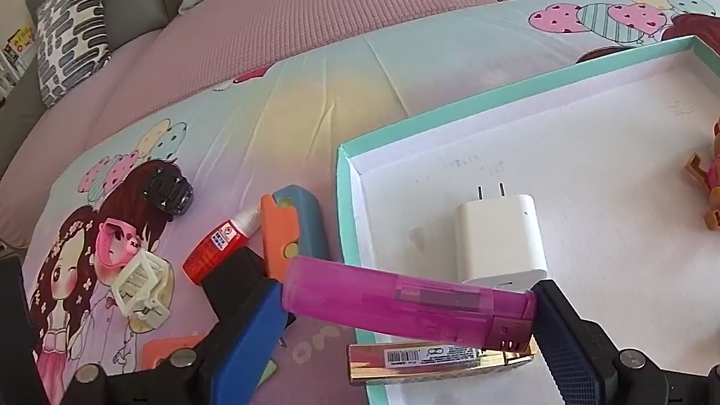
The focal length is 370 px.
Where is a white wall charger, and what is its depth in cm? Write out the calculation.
Location: (498, 231)
Endpoints: (457, 246), (540, 232)
Size in the image = sqrt((540 - 457)^2 + (246 - 232)^2) = 84 px
Physical size ≈ 4.0 cm
Depth = focal length * physical size / size in the image = 370 * 4.0 / 84 = 17.6 cm
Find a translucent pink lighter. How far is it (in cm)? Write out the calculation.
Location: (382, 302)
Endpoints: (403, 336), (412, 277)
Size in the image = sqrt((412 - 403)^2 + (336 - 277)^2) = 60 px
Physical size ≈ 1.8 cm
Depth = focal length * physical size / size in the image = 370 * 1.8 / 60 = 11.1 cm
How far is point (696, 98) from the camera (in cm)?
20.6
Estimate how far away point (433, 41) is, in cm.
32.0
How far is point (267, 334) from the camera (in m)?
0.093
